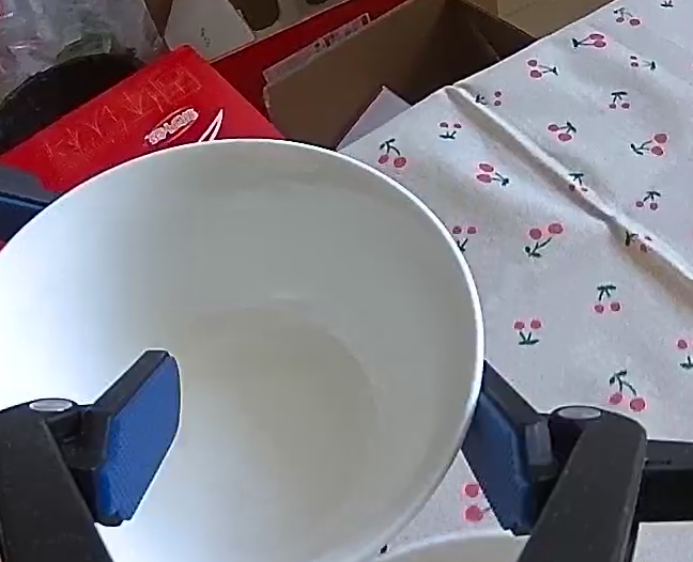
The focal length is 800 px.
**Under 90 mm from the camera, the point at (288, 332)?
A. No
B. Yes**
A.

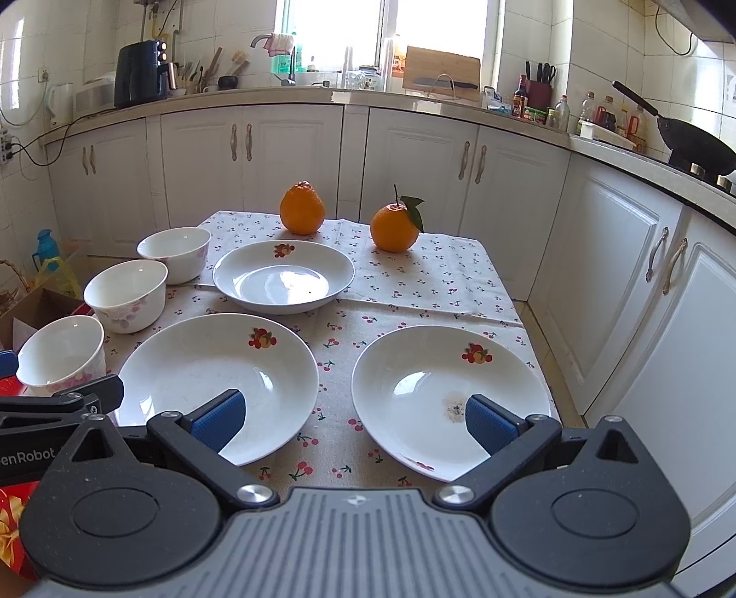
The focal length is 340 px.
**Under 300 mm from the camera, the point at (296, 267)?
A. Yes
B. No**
B.

